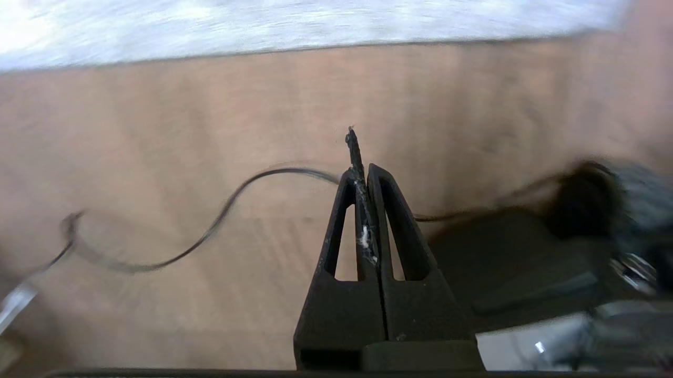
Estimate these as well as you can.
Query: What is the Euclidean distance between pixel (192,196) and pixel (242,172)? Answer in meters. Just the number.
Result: 0.109
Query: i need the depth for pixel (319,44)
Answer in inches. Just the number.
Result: 15.4
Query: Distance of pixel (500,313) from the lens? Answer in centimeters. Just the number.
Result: 34.7
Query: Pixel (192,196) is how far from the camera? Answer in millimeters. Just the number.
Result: 564
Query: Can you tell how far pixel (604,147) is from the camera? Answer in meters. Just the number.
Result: 0.470
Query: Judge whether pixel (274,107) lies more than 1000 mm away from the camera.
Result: Nope.
